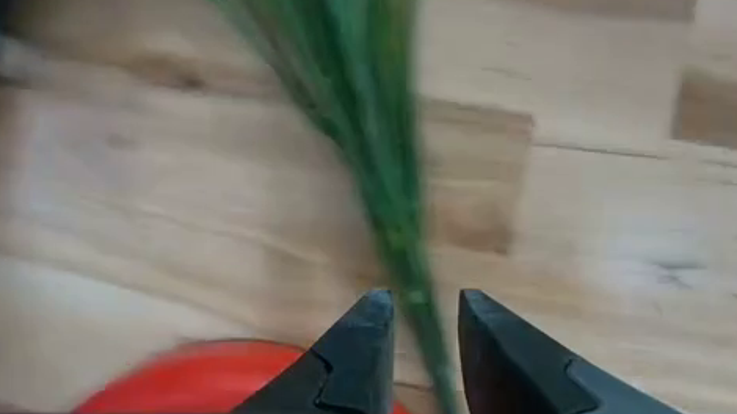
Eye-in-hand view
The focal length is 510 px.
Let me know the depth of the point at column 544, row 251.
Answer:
It's 15.9 centimetres away.
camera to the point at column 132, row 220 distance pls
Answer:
16.5 centimetres, roughly.
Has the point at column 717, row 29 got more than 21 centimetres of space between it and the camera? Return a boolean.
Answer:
false
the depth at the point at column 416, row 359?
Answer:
Close to 16.1 centimetres.
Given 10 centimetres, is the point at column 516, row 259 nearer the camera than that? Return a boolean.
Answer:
false
